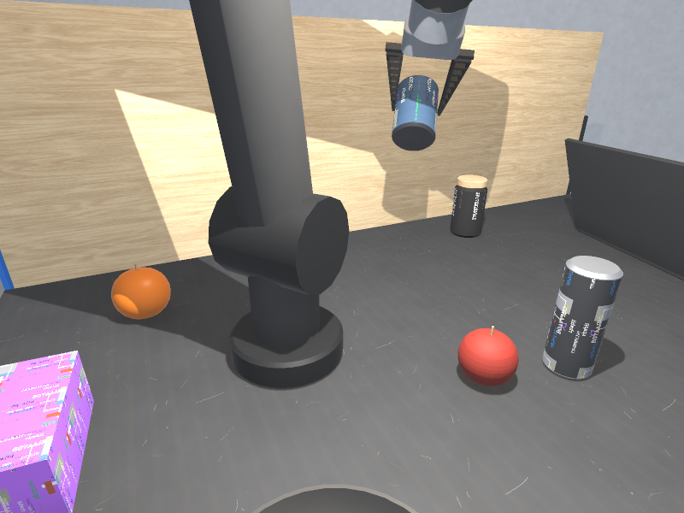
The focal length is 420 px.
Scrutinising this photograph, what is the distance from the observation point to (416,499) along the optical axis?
1.115 ft

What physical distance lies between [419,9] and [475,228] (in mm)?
449

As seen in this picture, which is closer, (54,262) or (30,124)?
(30,124)

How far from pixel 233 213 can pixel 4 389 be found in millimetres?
250

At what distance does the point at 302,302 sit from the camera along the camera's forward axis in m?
0.449

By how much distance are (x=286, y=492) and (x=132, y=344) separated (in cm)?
29.9

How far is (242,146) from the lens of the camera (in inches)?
14.20

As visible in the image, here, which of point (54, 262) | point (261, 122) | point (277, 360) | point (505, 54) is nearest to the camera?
point (261, 122)

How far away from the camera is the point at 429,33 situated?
541 millimetres

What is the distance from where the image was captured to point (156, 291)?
0.557m

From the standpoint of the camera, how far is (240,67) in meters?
0.325

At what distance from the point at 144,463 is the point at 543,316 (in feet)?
1.711

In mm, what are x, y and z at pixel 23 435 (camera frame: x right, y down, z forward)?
(-242, 136, 315)

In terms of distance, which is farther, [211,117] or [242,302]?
[211,117]

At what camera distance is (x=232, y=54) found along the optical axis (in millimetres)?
320

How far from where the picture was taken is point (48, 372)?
1.247 feet

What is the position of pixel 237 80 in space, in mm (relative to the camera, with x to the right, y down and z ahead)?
(-83, -140, 330)
